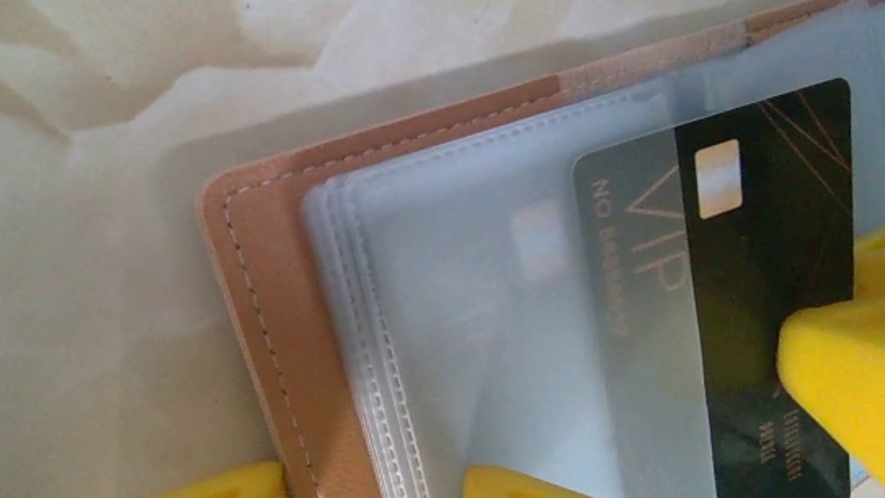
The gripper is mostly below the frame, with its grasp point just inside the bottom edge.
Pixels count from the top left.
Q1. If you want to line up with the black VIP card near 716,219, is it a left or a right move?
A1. Right

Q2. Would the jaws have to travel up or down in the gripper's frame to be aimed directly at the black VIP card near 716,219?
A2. Up

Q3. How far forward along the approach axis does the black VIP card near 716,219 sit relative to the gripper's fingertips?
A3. ~2.6 cm

